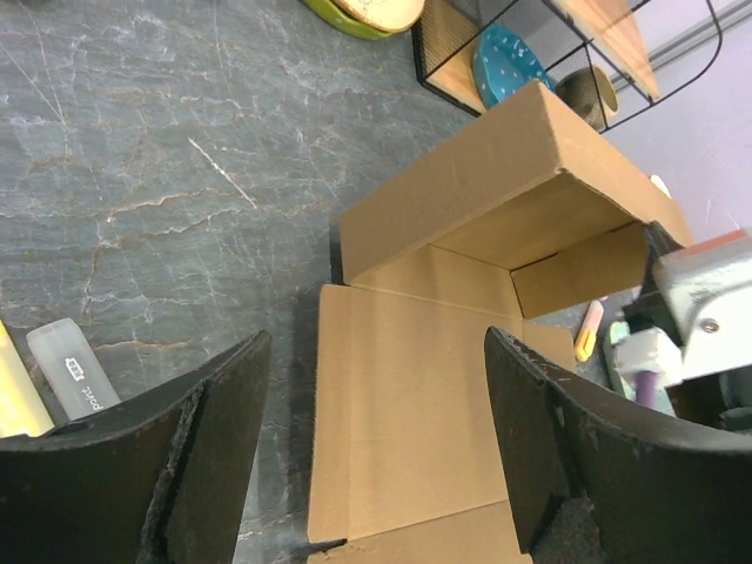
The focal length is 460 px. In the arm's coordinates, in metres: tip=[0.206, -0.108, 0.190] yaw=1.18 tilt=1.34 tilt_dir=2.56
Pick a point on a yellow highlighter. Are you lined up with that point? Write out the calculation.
Yellow highlighter: pixel (25, 416)
Spot straight below the gripper: (187, 404)
Offset right in the picture: about -0.080 m
Offset up in the picture: about -0.014 m
Picture right, in the arm's axes = (cos(yaw), sin(yaw)) = (cos(1.18), sin(1.18)) = (0.381, 0.925)
Picture up, in the arm's axes = (-sin(yaw), cos(yaw)) = (-0.925, 0.381)
Move = offset right * picture right + offset up * picture up = -0.080 * (0.381, 0.925) + (-0.014) * (-0.925, 0.381) = (-0.018, -0.079) m
Goal = tip + move = (0.206, -0.108) + (-0.018, -0.079) = (0.188, -0.187) m
Distance to move = sqrt((-0.018)^2 + (-0.079)^2) = 0.081 m
Lined up (within 0.02 m)? 0.081 >= 0.02, so no
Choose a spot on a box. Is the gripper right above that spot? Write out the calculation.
Box: pixel (512, 226)
Spot straight below the gripper: (187, 404)
Offset right in the picture: about 0.239 m
Offset up in the picture: about 0.172 m
Picture right, in the arm's axes = (cos(yaw), sin(yaw)) = (cos(1.18), sin(1.18)) = (0.381, 0.925)
Picture up, in the arm's axes = (-sin(yaw), cos(yaw)) = (-0.925, 0.381)
Move = offset right * picture right + offset up * picture up = 0.239 * (0.381, 0.925) + 0.172 * (-0.925, 0.381) = (-0.068, 0.287) m
Goal = tip + move = (0.206, -0.108) + (-0.068, 0.287) = (0.138, 0.179) m
Distance to move = sqrt((-0.068)^2 + 0.287^2) = 0.295 m
Lined up (within 0.02 m)? 0.295 >= 0.02, so no
